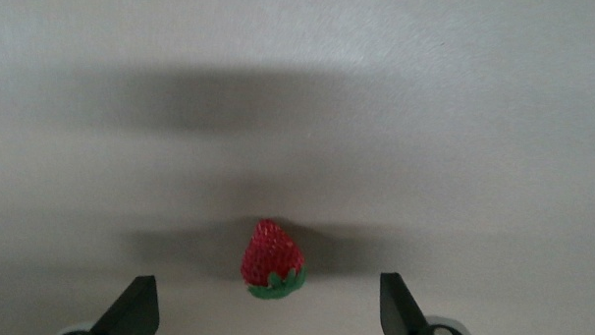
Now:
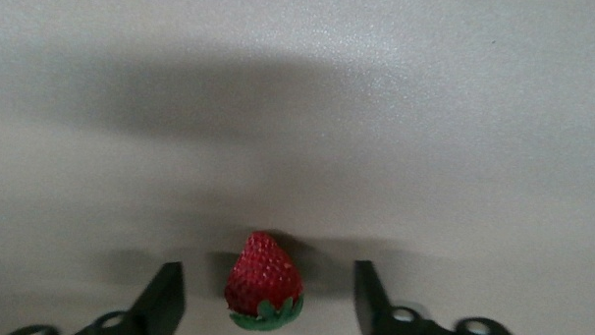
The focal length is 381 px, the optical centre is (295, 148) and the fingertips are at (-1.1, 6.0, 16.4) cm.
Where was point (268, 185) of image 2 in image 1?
[269, 176]
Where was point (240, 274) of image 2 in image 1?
[251, 254]
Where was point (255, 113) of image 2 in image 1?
[254, 117]
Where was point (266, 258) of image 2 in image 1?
[272, 240]
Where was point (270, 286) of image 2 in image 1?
[276, 261]
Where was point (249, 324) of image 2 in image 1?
[263, 293]
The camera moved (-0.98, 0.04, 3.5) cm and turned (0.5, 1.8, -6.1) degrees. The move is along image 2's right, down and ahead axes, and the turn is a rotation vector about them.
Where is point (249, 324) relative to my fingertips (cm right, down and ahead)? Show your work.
Same point in image 1: (263, 293)
Lens distortion: small
Corrected for the turn = (263, 293) rotated by (-0.5, -1.8, 6.1) degrees = (235, 292)
Disparity in y = 292 − 324 = -32 px
Pixels from centre = 292 − 148 = 144 px
Depth = (focal length × move down − pixels from centre × move ahead) ÷ disparity = (381 × 0.04 − 144 × 3.5) ÷ (-32) = (15.24 − 504) ÷ (-32) = -488.76 ÷ (-32) = 15.3 cm
Right of the camera = (x − centre x) × depth ÷ focal length = (249 − 295) × 15.3 ÷ 381 = -1.8 cm
Down from the camera = (y − centre y) × depth ÷ focal length = (324 − 148) × 15.3 ÷ 381 = 7.1 cm
Offset = (right, down, depth) − fingertips = (-1.8, 7.1, 15.3) − (-1.1, 6.0, 16.4) = (-0.7, 1.1, -1.1) cm
Between the fingers? yes
